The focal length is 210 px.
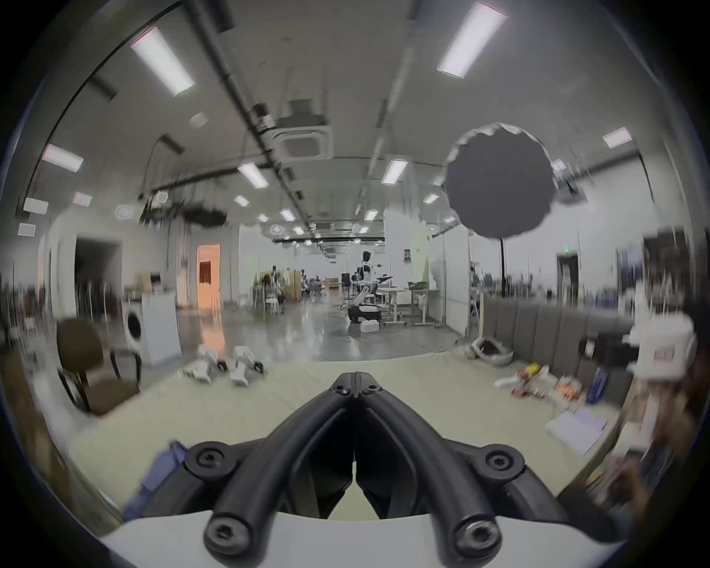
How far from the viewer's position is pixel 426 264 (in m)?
4.162

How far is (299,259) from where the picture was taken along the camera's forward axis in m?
7.964

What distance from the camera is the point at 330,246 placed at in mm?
8137

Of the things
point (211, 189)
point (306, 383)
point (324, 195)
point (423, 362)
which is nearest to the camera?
point (306, 383)

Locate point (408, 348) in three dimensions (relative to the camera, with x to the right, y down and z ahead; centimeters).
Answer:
(76.0, 90.6, 284.1)

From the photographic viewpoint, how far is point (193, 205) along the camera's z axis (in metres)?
5.099

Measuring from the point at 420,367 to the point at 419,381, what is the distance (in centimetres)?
17.8

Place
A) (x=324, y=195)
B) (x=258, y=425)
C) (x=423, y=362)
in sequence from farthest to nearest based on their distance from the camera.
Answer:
(x=324, y=195) > (x=423, y=362) > (x=258, y=425)

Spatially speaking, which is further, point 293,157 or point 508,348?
point 293,157

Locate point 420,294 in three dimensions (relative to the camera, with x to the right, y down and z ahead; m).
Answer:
(1.507, 0.232, 4.697)

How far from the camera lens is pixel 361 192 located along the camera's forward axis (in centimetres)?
763.9

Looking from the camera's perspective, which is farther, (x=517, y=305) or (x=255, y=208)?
(x=255, y=208)

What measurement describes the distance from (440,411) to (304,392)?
1.929 feet

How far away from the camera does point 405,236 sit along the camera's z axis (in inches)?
256.37

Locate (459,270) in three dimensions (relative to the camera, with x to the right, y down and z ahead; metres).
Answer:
(1.689, -0.238, 3.114)

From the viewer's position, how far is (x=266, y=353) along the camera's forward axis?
2724 mm

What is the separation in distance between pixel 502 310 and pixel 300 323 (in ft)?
13.919

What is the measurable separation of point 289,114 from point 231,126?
1617 mm

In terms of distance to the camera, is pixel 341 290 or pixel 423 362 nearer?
pixel 423 362

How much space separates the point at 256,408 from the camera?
69.0 cm

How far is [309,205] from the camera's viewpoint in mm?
8269

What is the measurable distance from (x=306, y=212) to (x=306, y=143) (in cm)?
547.8

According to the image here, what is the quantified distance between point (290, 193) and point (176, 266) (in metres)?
4.796
